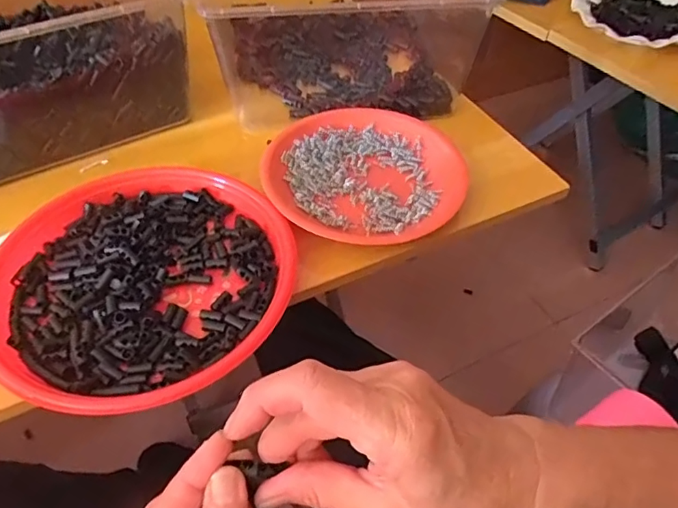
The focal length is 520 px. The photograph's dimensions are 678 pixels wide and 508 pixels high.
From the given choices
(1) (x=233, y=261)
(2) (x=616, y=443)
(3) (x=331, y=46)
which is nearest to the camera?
(2) (x=616, y=443)

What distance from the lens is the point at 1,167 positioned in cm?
49.6

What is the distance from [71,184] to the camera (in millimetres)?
522

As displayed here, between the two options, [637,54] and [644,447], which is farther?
[637,54]

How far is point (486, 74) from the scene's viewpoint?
1483mm

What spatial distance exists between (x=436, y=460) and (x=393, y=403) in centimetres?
2.9

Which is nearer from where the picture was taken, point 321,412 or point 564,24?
point 321,412

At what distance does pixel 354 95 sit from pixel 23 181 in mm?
361

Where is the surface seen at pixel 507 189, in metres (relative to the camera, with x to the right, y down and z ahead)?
(0.171, -0.065, 0.524)

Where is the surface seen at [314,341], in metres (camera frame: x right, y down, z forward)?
(-0.028, 0.098, 0.586)

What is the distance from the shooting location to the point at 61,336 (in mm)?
393

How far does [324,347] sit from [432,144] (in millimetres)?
251

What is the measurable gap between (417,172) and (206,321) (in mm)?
262

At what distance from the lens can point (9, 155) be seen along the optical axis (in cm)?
49.7

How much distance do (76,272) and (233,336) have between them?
0.141 metres

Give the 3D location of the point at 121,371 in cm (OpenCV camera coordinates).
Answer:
(-15.7, 8.5, 37.7)

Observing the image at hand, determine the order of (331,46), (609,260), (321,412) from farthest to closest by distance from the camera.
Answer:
(609,260)
(331,46)
(321,412)

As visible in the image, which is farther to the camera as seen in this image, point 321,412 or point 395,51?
point 395,51

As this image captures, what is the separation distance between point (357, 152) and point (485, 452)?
0.377 metres

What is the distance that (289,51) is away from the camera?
0.668 meters

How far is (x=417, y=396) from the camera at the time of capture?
0.215 m

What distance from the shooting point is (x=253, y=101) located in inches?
24.29

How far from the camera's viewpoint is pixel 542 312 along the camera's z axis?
107.4 centimetres
